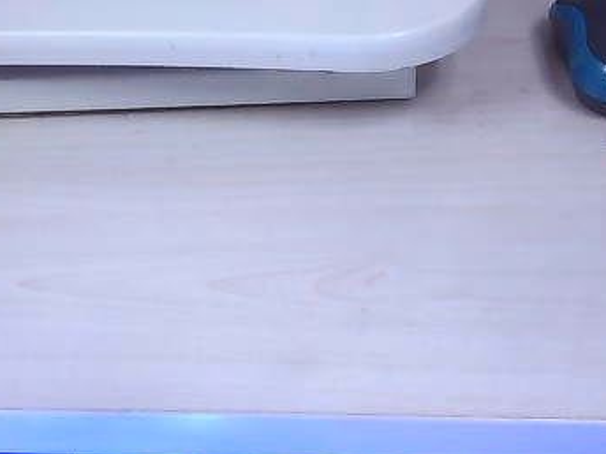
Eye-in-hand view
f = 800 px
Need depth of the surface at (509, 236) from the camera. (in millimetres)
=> 308
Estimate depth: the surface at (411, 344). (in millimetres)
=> 277
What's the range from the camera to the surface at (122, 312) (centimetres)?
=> 29.4
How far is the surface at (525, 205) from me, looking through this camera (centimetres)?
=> 32.0
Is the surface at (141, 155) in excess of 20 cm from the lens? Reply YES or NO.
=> YES
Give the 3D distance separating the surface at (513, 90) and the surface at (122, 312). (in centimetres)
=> 20.7
